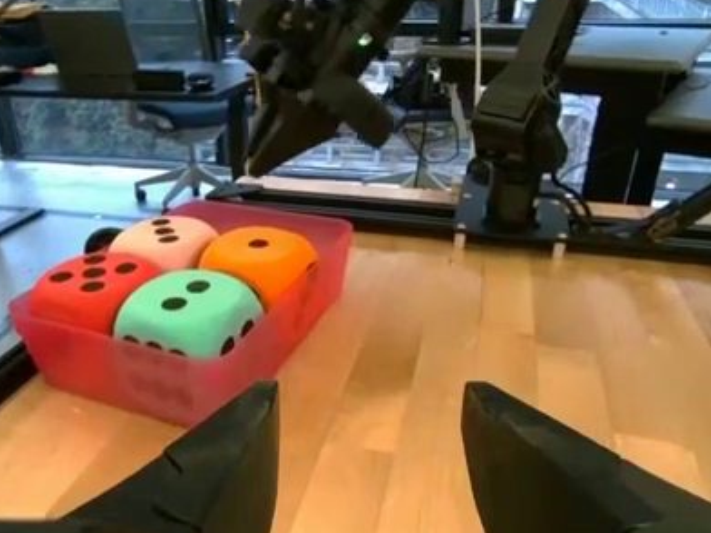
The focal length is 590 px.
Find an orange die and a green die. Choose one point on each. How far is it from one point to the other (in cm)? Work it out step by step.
Orange die: pixel (263, 254), depth ≈ 47.0 cm
Green die: pixel (191, 310), depth ≈ 38.6 cm
Difference in the image plane ≈ 6.0 cm
Depth difference = 47.0 - 38.6 = 8.4 cm
Total distance = √(difference in the image plane² + depth difference²) = √(6.0² + 8.4²) = 10.3 cm
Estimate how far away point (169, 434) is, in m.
0.413
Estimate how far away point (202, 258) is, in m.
0.488
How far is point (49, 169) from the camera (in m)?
3.590
